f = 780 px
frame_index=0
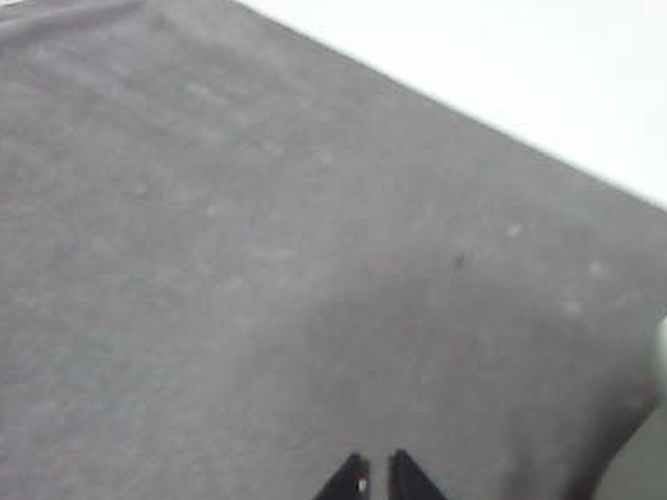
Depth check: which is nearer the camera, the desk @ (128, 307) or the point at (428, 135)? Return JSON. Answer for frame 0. {"value": "desk @ (128, 307)"}
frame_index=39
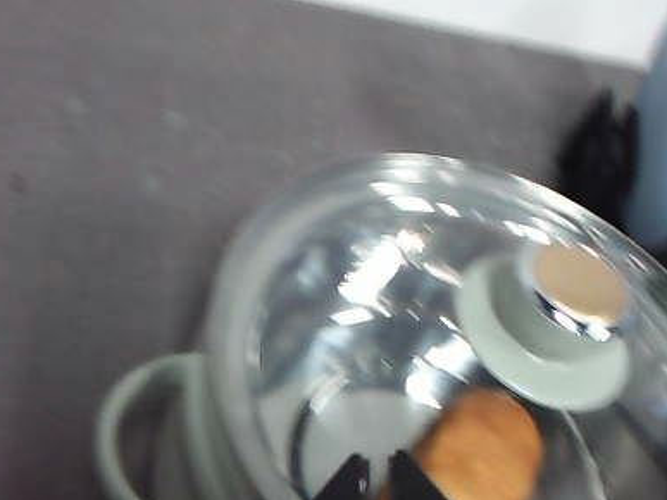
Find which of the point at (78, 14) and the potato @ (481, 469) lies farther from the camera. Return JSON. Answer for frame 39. {"value": "point at (78, 14)"}
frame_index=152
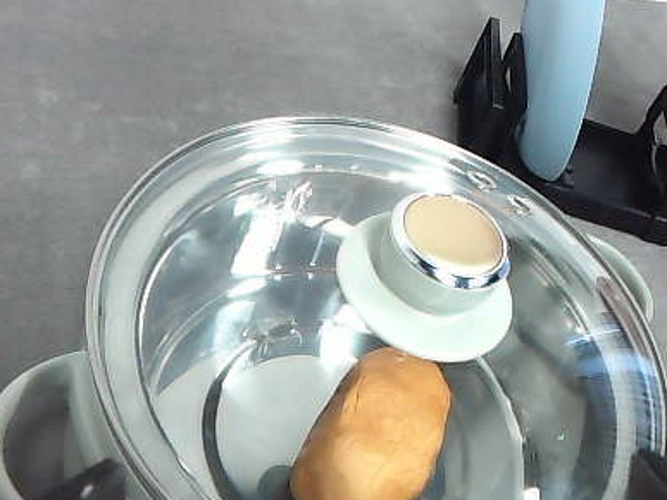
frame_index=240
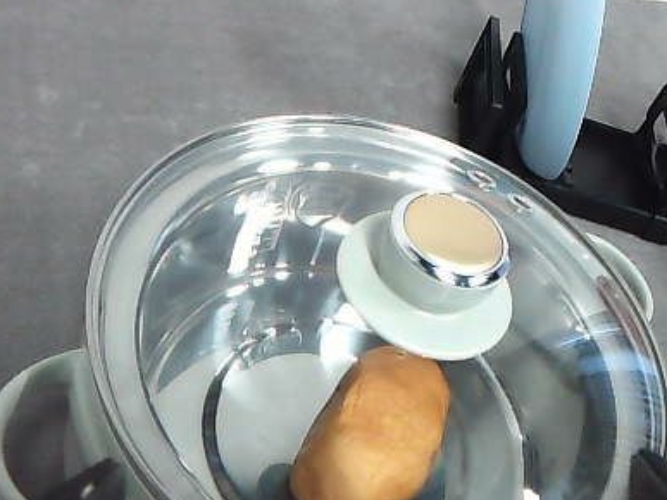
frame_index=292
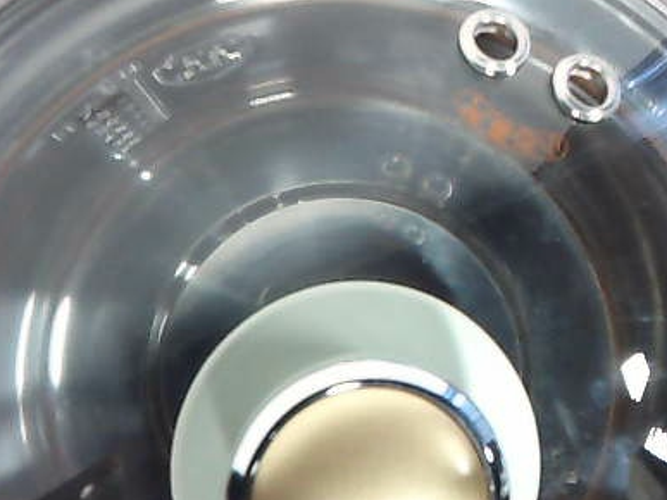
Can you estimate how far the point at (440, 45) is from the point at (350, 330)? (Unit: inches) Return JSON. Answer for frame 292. {"value_in": 3.8}
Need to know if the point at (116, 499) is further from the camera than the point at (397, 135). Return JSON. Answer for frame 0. {"value": false}
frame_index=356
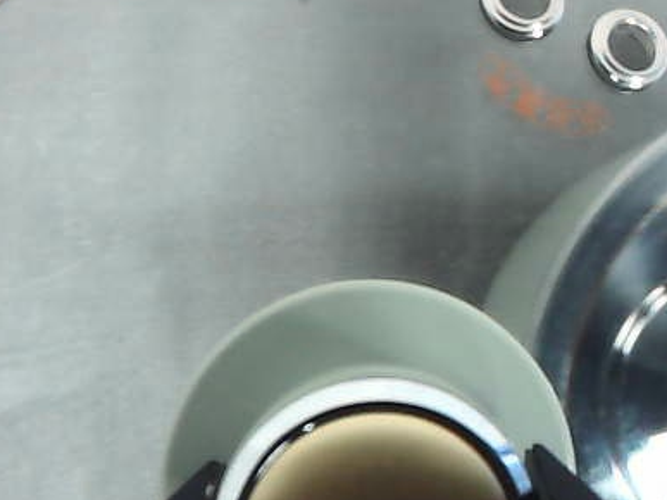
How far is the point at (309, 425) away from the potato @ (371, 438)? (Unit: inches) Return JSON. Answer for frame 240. {"value_in": 3.3}
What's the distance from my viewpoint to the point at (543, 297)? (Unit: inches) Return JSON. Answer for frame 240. {"value_in": 15.2}
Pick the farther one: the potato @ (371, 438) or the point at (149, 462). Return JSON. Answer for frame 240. {"value": "potato @ (371, 438)"}
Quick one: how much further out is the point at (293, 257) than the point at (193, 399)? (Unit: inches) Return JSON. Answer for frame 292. {"value_in": 5.1}
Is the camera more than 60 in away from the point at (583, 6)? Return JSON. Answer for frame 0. {"value": false}
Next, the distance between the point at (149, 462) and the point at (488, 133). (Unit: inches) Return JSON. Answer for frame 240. {"value_in": 16.0}
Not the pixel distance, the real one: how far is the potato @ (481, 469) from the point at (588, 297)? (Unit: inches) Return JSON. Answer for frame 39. {"value_in": 3.7}
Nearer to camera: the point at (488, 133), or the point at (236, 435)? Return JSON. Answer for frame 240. {"value": "point at (236, 435)"}
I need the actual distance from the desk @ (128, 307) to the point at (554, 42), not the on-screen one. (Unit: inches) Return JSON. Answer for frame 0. {"value_in": 19.4}
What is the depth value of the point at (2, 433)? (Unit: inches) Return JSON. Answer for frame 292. {"value_in": 8.6}
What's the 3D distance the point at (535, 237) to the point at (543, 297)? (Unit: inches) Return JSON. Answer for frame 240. {"value_in": 1.3}
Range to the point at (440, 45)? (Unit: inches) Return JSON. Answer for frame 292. {"value_in": 7.9}
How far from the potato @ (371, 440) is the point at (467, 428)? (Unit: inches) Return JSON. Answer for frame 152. {"value_in": 4.4}
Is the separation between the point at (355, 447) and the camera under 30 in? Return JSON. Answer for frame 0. {"value": true}
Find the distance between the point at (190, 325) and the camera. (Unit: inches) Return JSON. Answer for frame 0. {"value_in": 13.7}
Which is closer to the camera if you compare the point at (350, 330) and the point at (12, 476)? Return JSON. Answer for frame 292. {"value": "point at (350, 330)"}
